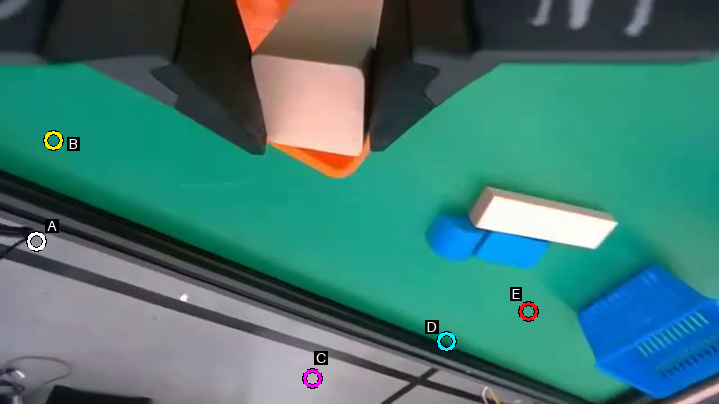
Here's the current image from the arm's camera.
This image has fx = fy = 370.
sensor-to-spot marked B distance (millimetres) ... 201
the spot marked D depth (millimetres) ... 381
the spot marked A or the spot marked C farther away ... spot marked C
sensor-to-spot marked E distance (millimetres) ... 367
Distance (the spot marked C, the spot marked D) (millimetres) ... 1763
